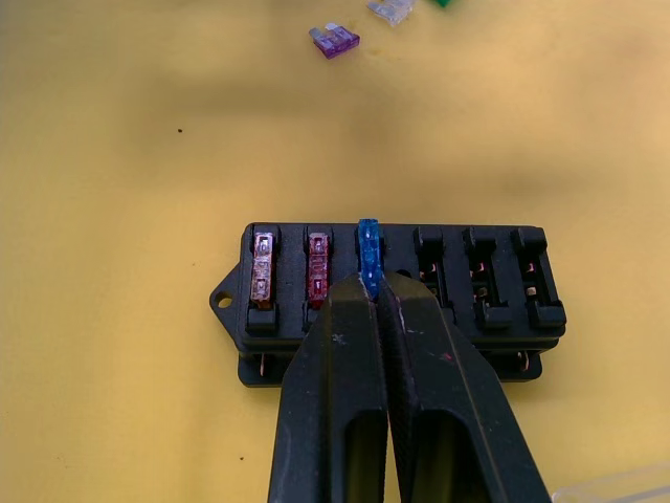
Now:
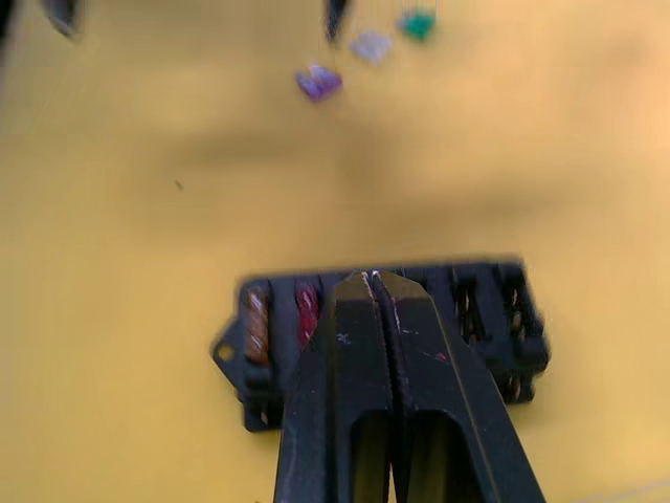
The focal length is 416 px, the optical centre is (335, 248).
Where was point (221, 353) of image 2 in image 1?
[220, 303]
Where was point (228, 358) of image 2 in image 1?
[228, 307]
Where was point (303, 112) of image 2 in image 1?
[315, 68]
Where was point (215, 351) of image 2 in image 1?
[213, 301]
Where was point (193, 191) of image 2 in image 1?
[195, 139]
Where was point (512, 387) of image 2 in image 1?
[521, 358]
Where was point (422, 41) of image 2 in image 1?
[443, 6]
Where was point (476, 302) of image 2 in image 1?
[492, 266]
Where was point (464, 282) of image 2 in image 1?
[480, 244]
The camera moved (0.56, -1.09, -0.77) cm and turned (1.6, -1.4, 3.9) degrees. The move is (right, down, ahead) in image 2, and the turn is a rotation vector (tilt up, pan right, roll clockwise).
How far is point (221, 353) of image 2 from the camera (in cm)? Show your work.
In image 1: (220, 303)
Lens distortion: small
Without the rotation = (220, 303) rotated by (-1.6, 1.4, -3.9) degrees = (235, 322)
Parallax in y = 322 − 353 = -31 px
Pixels from centre = 322 − 248 = 74 px
Depth = (focal length × move down − pixels from centre × move ahead) ÷ parallax = (416 × (-1.09) − 74 × (-0.77)) ÷ (-31) = (-453.44 − (-56.98)) ÷ (-31) = -396.46 ÷ (-31) = 12.8 cm
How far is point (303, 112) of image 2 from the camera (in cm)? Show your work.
In image 1: (315, 68)
Lens distortion: small
Without the rotation = (315, 68) rotated by (-1.6, 1.4, -3.9) degrees = (314, 83)
Parallax in y = 83 − 112 = -29 px
Pixels from centre = 83 − 248 = -165 px
Depth = (focal length × move down − pixels from centre × move ahead) ÷ parallax = (416 × (-1.09) − (-165) × (-0.77)) ÷ (-29) = (-453.44 − 127.05) ÷ (-29) = -580.49 ÷ (-29) = 20.0 cm
